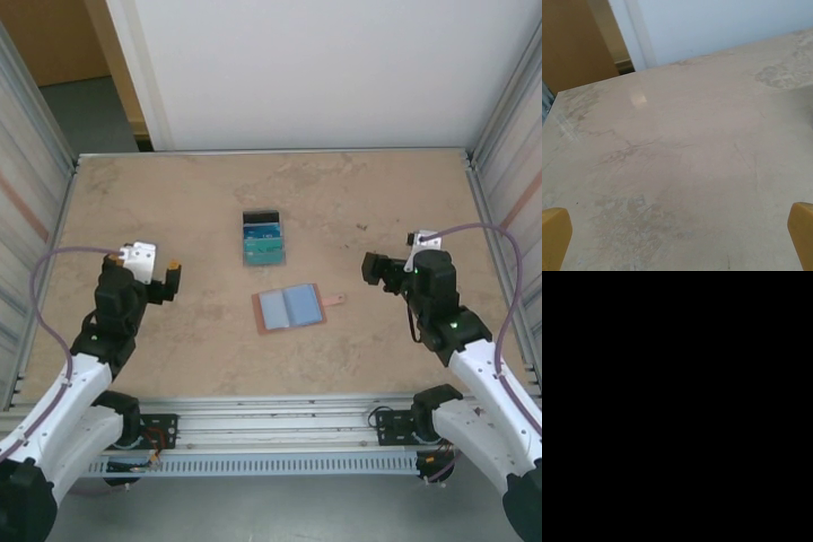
Give me the range from the camera to pixel (696, 88). A rough figure will do.
Answer:
0.44 meters
Looking at this photo, what's the depth of pixel (648, 65)? A rough figure will do.
Answer:
0.61 meters
What's farther from the viewpoint: pixel (759, 107) or pixel (742, 76)?
Answer:
pixel (742, 76)
Depth to pixel (633, 23), please. A rough figure will do.
Answer:
0.53 meters
Estimate the camera's range to pixel (625, 174). A rough figure will do.
Answer:
0.33 meters
What's the distance from my viewpoint to pixel (680, 91)? A rough figure will do.
Answer:
0.45 meters
